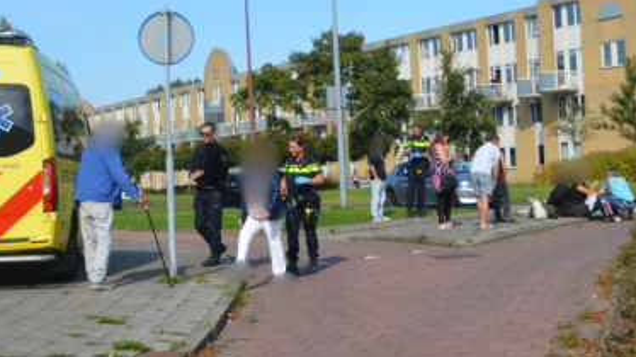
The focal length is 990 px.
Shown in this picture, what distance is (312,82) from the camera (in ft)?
190

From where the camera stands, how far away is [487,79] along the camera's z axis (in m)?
66.7

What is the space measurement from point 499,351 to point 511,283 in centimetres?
344

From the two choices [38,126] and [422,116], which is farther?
[422,116]

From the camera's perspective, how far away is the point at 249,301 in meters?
10.3

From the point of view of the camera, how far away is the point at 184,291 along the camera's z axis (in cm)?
1042

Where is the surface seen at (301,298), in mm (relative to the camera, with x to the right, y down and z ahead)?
(-163, 1241, 10348)

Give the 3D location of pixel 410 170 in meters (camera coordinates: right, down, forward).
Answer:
(1.78, -0.15, 19.01)

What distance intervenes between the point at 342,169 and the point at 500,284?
614 inches

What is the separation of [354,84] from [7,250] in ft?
133

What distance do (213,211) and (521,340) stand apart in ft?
20.5

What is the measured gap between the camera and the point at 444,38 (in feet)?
229

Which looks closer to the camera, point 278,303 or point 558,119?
point 278,303

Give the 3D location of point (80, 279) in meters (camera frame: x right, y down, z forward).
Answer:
(-2.86, 1.22, 12.22)

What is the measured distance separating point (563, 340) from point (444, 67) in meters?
34.1

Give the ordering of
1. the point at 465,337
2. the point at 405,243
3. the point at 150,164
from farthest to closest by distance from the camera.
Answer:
the point at 150,164 → the point at 405,243 → the point at 465,337

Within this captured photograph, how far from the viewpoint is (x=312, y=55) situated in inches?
2276

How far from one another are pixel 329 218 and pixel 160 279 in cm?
937

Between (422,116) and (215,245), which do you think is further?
(422,116)

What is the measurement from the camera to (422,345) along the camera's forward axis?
24.6 feet

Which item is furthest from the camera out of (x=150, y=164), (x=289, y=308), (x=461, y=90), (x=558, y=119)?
(x=150, y=164)

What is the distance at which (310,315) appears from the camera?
929 centimetres

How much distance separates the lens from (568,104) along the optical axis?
53666 mm
